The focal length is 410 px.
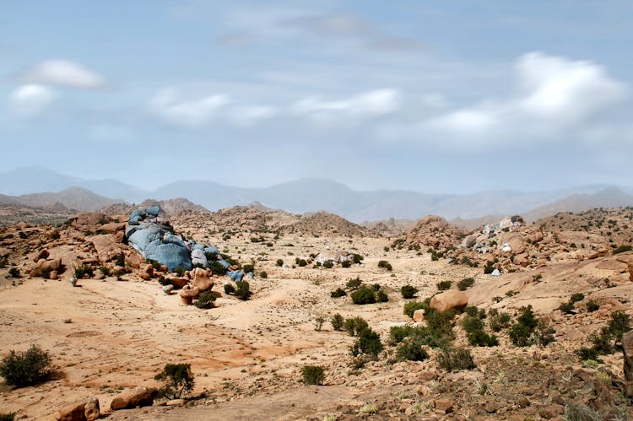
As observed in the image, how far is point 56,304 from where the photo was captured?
2678 cm

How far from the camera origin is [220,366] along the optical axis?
19391 millimetres

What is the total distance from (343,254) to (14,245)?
119 ft

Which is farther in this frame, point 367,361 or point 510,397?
point 367,361

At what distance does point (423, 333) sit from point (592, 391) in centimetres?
963

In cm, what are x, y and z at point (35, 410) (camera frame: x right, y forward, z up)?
(-994, 1435, -706)

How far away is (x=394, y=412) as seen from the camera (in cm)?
1060

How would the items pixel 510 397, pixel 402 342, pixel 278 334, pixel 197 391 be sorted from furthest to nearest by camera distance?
pixel 278 334 > pixel 402 342 > pixel 197 391 > pixel 510 397

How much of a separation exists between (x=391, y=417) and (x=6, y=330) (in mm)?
21789

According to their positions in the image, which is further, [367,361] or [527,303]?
[527,303]

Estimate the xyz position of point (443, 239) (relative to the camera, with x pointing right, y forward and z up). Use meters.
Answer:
(21.86, 69.94, -4.94)

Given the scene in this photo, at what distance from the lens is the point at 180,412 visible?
503 inches

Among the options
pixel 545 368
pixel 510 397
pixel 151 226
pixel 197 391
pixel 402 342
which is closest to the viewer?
pixel 510 397

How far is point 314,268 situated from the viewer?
48594mm

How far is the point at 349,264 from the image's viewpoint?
50.5 metres

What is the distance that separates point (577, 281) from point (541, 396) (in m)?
14.2

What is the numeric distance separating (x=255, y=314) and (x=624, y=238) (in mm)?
49401

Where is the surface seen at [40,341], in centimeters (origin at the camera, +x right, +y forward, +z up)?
(-1419, 2086, -672)

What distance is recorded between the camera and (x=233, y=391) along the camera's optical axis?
51.6ft

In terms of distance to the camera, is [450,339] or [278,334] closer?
[450,339]

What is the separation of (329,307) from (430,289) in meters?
10.0

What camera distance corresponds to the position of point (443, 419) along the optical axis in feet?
31.2

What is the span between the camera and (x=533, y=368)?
12.6 meters
